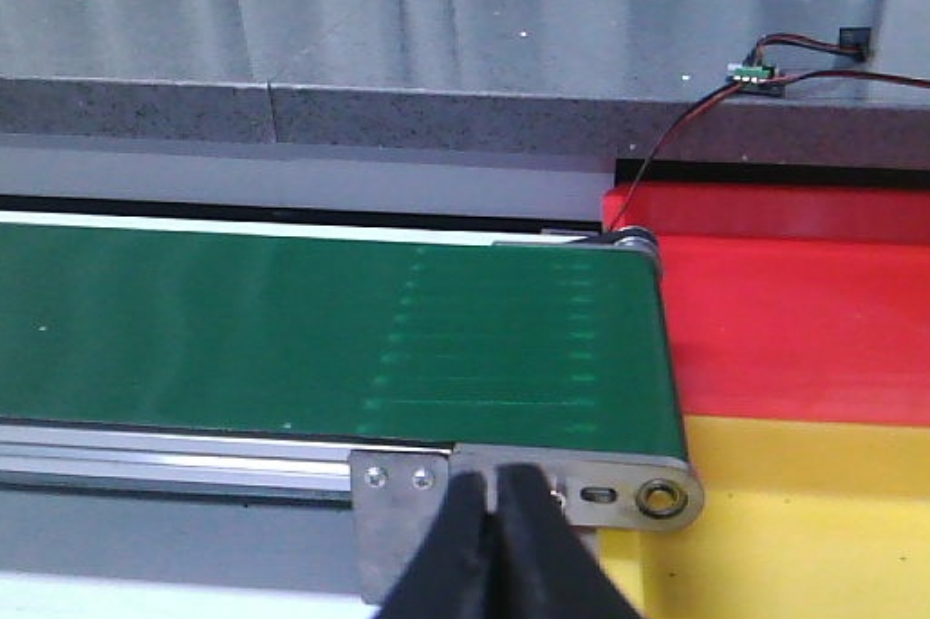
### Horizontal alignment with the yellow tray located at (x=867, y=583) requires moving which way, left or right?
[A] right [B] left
[A] right

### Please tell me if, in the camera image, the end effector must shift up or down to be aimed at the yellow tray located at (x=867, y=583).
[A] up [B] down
[B] down

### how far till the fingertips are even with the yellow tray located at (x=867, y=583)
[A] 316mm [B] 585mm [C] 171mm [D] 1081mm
[C] 171mm

